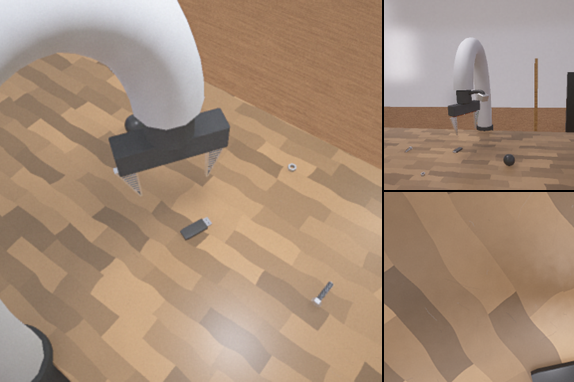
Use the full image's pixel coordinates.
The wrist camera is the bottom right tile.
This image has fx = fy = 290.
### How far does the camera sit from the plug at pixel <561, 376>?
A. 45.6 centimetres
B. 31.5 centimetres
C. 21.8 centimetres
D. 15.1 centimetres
C

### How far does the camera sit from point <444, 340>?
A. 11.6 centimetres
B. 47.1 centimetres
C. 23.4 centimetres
C

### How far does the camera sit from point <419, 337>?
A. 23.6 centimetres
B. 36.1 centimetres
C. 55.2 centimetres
A

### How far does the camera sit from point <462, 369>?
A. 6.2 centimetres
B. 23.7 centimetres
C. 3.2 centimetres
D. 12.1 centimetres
B

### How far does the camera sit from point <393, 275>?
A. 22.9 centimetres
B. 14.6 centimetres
A

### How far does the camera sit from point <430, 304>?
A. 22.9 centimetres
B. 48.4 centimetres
A

